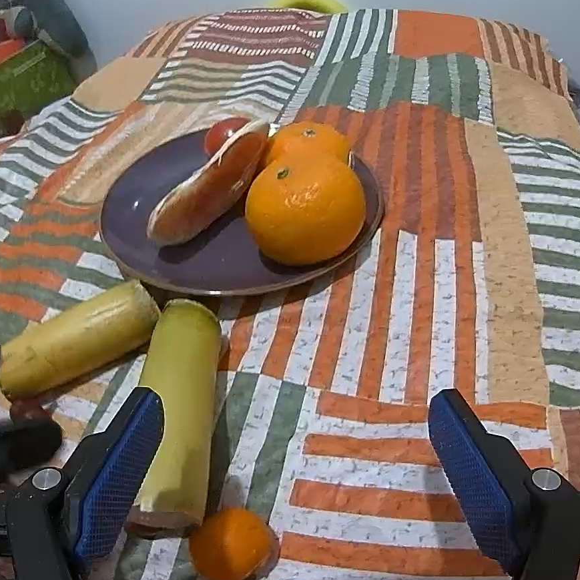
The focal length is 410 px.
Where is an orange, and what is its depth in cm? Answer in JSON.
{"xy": [307, 203], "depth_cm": 20.5}
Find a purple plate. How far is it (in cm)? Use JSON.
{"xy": [222, 260], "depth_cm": 25.0}
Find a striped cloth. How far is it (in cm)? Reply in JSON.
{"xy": [511, 278], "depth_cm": 22.3}
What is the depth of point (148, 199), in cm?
28.7
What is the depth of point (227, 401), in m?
0.192
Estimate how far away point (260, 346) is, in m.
0.211
